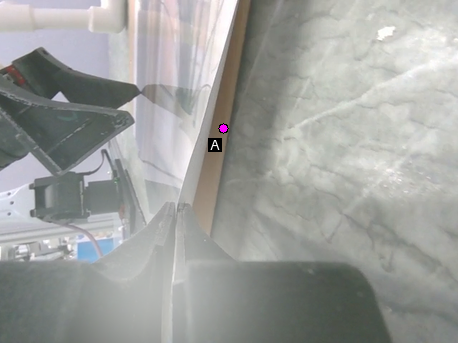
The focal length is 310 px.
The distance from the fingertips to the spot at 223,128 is 47 mm.
